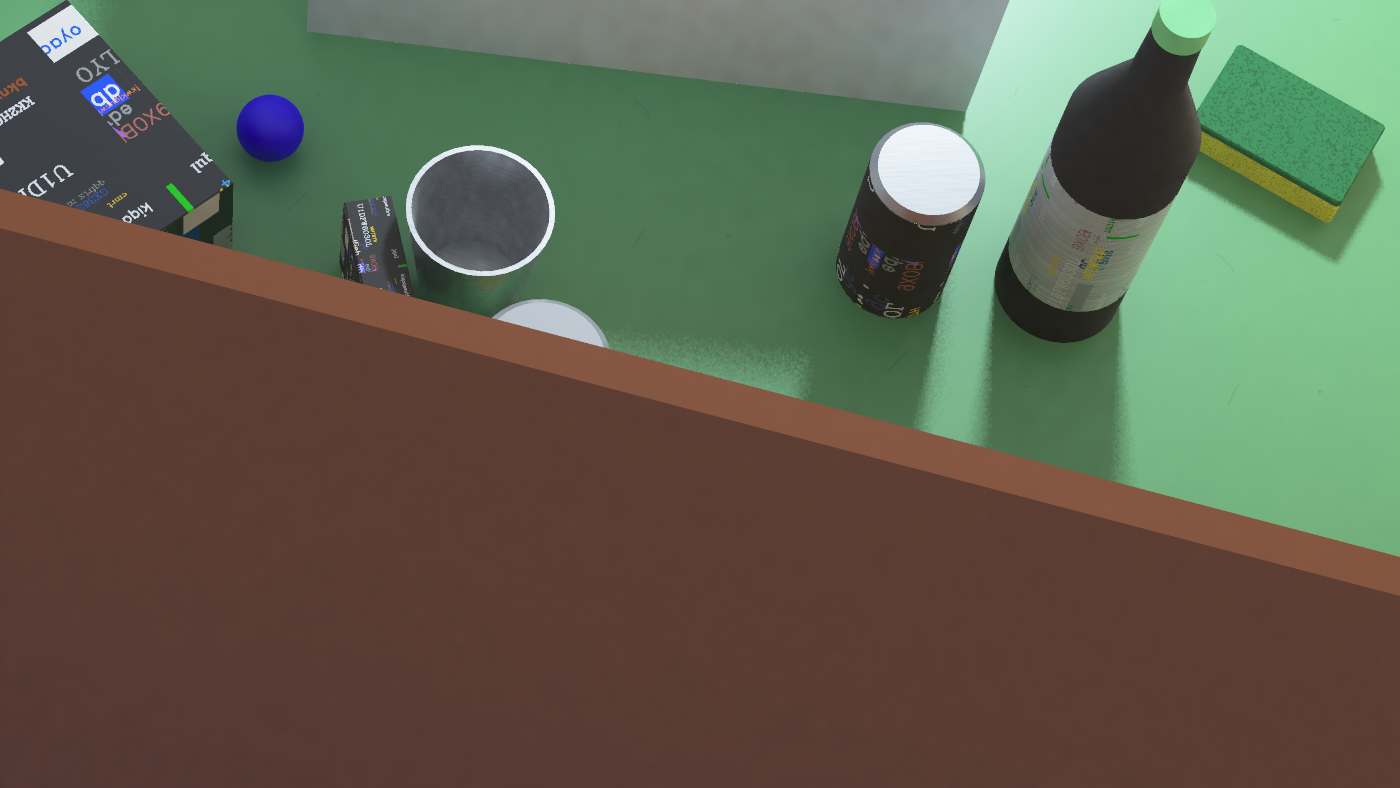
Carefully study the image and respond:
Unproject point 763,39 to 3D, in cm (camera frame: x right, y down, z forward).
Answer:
(3.7, -20.9, 200.8)

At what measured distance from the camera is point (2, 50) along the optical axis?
1.902 meters

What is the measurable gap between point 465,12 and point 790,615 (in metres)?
0.449

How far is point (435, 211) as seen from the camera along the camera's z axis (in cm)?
193.8

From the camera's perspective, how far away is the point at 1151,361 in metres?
2.007

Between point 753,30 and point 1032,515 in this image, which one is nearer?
point 1032,515

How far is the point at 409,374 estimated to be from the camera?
5.337 ft

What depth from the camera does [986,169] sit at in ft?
6.726

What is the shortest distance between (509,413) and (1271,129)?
628 millimetres

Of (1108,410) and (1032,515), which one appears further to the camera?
(1108,410)

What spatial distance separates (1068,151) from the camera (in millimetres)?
1852

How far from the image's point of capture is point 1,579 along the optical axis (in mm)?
1975

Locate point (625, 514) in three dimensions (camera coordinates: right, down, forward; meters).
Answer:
(-0.037, 0.060, 1.710)

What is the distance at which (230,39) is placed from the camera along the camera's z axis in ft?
6.631

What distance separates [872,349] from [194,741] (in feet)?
1.673

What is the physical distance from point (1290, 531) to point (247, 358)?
506 millimetres
